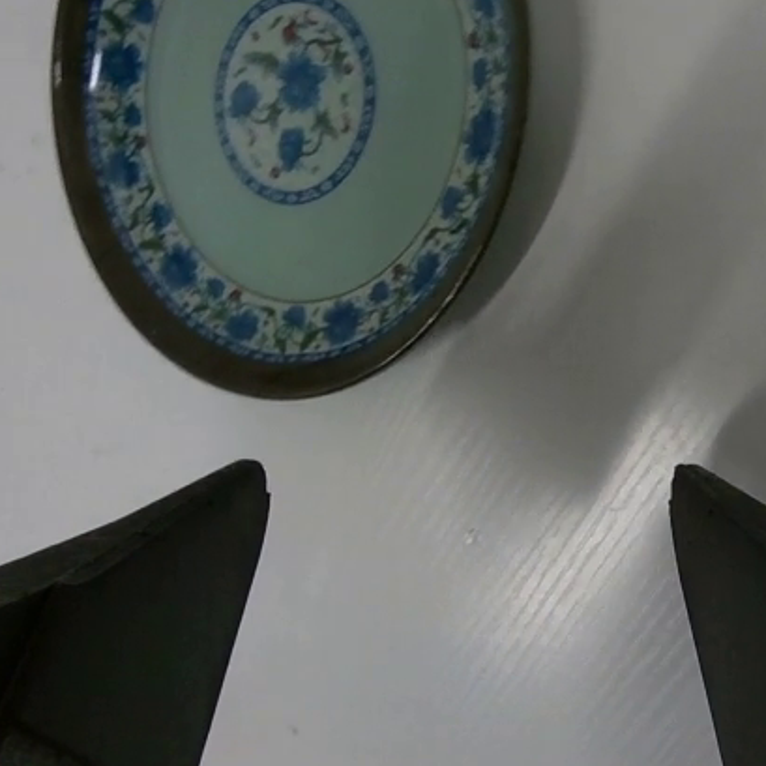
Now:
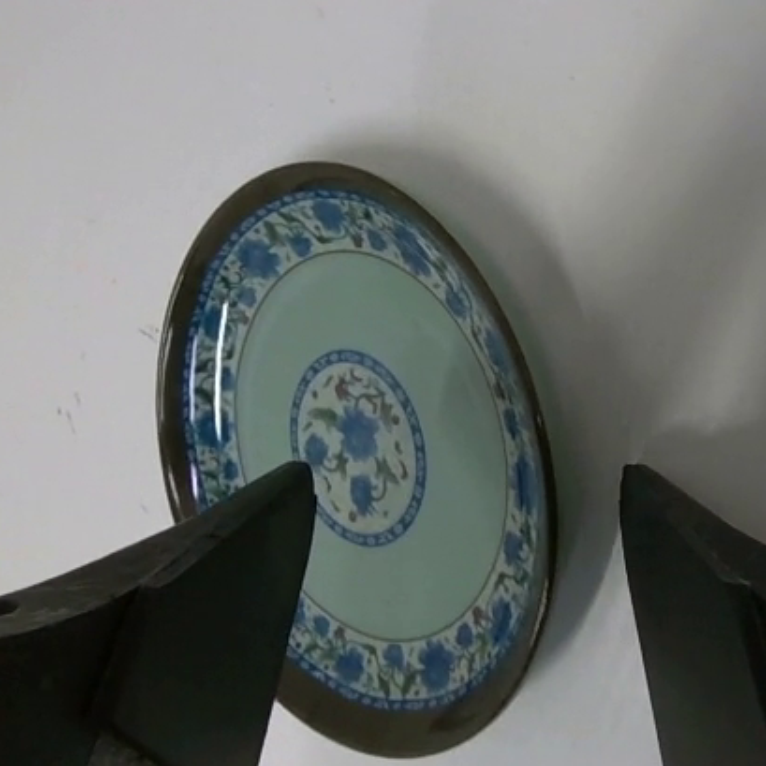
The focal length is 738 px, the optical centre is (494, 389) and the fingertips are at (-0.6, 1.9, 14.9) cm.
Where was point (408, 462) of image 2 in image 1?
[353, 115]
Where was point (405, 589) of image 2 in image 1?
[321, 248]
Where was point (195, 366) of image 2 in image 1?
out of view
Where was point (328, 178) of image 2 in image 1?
out of view
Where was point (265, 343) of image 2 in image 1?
out of view
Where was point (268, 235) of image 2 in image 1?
out of view
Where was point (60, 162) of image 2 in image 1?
out of view
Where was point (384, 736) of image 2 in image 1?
[274, 382]
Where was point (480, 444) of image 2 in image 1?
[438, 97]
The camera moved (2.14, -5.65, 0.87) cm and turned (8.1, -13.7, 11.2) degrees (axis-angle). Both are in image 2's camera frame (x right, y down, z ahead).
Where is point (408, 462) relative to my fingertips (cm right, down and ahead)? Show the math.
In image 1: (353, 115)
Lens distortion: small
With the camera's turn undone = (353, 115) rotated by (-8.1, 13.7, -11.2) degrees = (495, 247)
Disparity in y = 247 − 462 = -215 px
Pixels from centre = 247 − 389 = -142 px
Depth = (focal length × move down − pixels from centre × move ahead) ÷ disparity = (738 × (-5.65) − (-142) × 0.87) ÷ (-215) = (-4169.7 − (-123.54)) ÷ (-215) = -4046.16 ÷ (-215) = 18.8 cm
Right of the camera = (x − centre x) × depth ÷ focal length = (408 − 494) × 18.8 ÷ 738 = -2.2 cm
Down from the camera = (y − centre y) × depth ÷ focal length = (462 − 389) × 18.8 ÷ 738 = 1.9 cm
From the fingertips = (right, down, depth) − fingertips = (-2.2, 1.9, 18.8) − (-0.6, 1.9, 14.9) = (-1.6, 0.0, 3.9) cm
Between the fingers? no
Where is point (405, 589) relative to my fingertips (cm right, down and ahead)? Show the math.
In image 1: (321, 248)
Lens distortion: small
With the camera's turn undone = (321, 248) rotated by (-8.1, 13.7, -11.2) degrees = (488, 374)
Disparity in y = 374 − 589 = -215 px
Pixels from centre = 374 − 389 = -15 px
Depth = (focal length × move down − pixels from centre × move ahead) ÷ disparity = (738 × (-5.65) − (-15) × 0.87) ÷ (-215) = (-4169.7 − (-13.05)) ÷ (-215) = -4156.65 ÷ (-215) = 19.3 cm
Right of the camera = (x − centre x) × depth ÷ focal length = (405 − 494) × 19.3 ÷ 738 = -2.3 cm
Down from the camera = (y − centre y) × depth ÷ focal length = (589 − 389) × 19.3 ÷ 738 = 5.2 cm
From the fingertips = (right, down, depth) − fingertips = (-2.3, 5.2, 19.3) − (-0.6, 1.9, 14.9) = (-1.7, 3.3, 4.4) cm
Between the fingers? no
